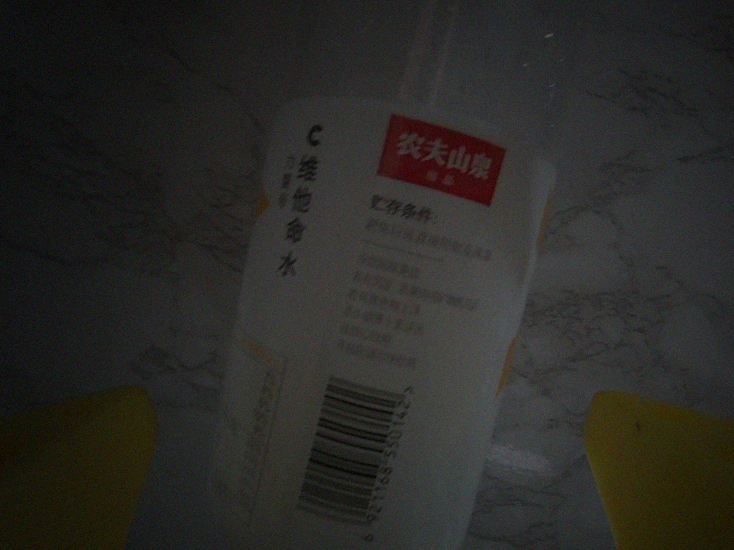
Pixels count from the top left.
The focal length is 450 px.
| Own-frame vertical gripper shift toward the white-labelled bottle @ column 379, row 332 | Up |
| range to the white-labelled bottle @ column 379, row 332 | 78 millimeters |
